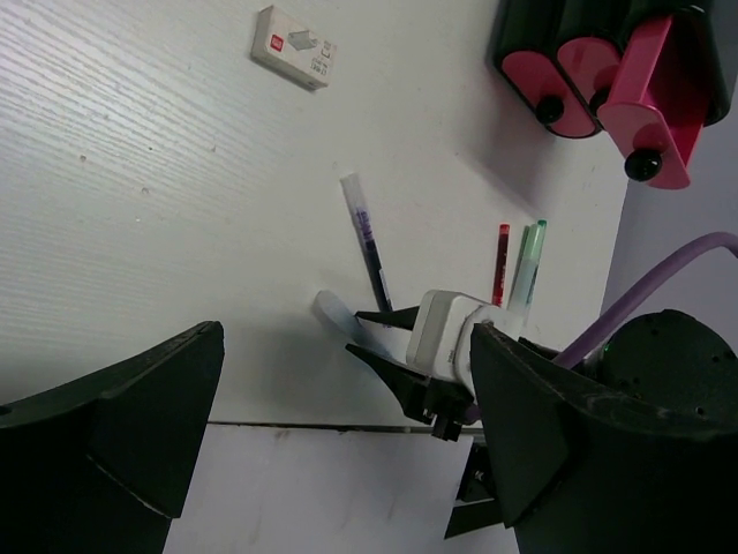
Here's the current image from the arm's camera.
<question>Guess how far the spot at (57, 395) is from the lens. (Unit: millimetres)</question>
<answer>85 millimetres</answer>
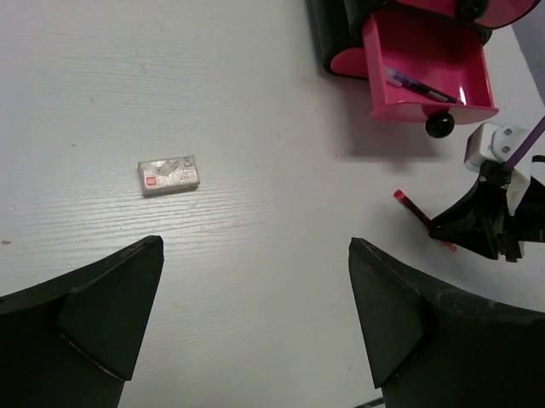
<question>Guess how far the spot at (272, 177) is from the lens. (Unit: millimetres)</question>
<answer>378 millimetres</answer>
